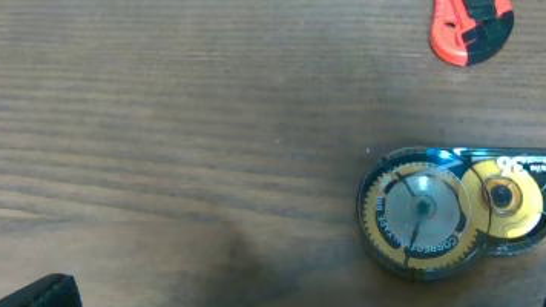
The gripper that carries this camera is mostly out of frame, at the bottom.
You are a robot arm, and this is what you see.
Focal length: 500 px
What's the distance between the gripper's fingertips and the red utility knife?
7.1 inches
